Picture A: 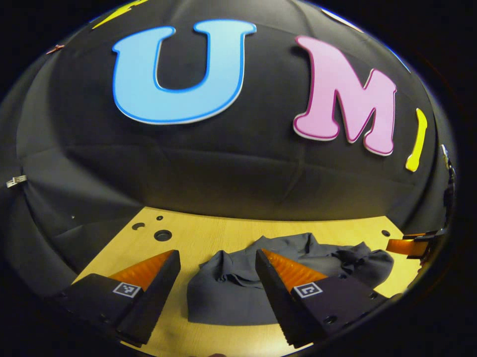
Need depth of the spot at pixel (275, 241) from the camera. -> ~15.4 in.
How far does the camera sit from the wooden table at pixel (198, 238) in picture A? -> ~15.8 in.
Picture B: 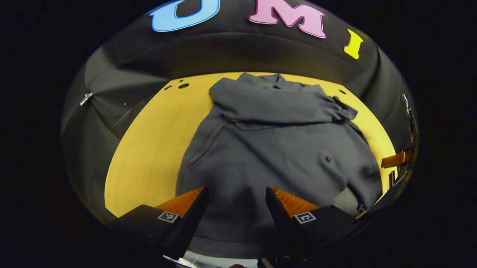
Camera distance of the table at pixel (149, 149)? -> ~9.3 in.
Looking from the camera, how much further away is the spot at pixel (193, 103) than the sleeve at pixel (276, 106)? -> ~3.5 in.
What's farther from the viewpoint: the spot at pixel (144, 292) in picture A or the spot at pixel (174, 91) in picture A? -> The spot at pixel (174, 91) in picture A.
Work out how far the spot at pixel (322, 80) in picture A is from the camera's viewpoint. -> ~9.7 in.
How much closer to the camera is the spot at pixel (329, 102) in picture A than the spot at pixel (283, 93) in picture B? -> 2.8 in.
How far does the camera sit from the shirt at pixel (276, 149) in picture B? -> ~8.7 in.
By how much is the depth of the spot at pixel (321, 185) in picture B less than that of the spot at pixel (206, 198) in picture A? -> 10.9 in.
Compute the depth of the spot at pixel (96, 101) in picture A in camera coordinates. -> ~9.4 in.
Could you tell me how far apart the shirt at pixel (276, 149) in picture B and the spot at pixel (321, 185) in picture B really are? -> ~4.9 in.
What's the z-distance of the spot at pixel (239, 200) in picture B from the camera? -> ~6.4 in.
